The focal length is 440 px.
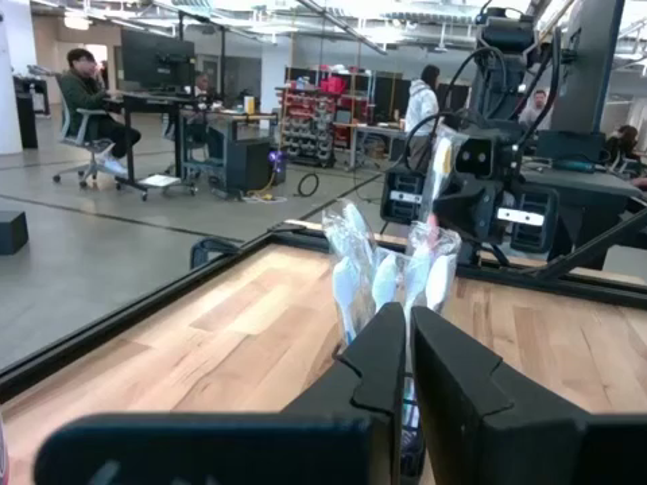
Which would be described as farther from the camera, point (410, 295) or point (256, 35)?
point (256, 35)

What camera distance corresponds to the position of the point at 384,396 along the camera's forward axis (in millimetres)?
62

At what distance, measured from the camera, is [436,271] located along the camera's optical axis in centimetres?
25.4

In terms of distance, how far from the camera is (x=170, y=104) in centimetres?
361.4

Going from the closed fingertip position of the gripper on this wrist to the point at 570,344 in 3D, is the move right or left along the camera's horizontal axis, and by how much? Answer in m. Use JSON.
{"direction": "right", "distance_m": 0.294}

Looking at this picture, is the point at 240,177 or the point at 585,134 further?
the point at 240,177

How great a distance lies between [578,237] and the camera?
3.306 feet

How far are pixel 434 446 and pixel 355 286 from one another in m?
0.191

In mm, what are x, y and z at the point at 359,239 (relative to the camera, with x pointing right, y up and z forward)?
(22, 2, 261)

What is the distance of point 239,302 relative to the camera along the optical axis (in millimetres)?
582

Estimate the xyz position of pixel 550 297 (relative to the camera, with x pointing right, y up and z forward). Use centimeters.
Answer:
(36.3, -8.7, 66.1)

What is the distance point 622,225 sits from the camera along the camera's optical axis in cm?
64.9

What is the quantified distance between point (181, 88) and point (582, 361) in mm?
3715

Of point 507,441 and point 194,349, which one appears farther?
point 194,349

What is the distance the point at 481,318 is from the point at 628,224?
0.991 ft

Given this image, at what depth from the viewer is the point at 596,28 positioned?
98.3 cm

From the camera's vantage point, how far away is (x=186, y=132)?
151.74 inches

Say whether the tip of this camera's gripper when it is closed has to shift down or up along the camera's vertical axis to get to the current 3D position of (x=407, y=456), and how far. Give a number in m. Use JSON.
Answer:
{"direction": "down", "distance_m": 0.145}

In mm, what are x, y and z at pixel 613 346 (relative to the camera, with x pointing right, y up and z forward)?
(376, -136, 526)

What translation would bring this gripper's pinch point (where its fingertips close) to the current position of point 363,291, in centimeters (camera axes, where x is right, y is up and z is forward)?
(0.4, -1.1, 16.5)

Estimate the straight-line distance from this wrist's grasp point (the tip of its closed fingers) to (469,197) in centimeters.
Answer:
33.5

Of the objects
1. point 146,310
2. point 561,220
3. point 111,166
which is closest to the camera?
point 146,310

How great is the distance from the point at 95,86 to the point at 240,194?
136.7 centimetres

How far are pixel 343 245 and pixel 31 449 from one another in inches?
11.13

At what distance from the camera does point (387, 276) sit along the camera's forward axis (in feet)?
0.847

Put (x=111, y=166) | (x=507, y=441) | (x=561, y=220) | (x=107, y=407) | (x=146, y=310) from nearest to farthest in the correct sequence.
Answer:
1. (x=507, y=441)
2. (x=107, y=407)
3. (x=146, y=310)
4. (x=561, y=220)
5. (x=111, y=166)

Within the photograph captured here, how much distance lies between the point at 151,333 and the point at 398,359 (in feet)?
1.566
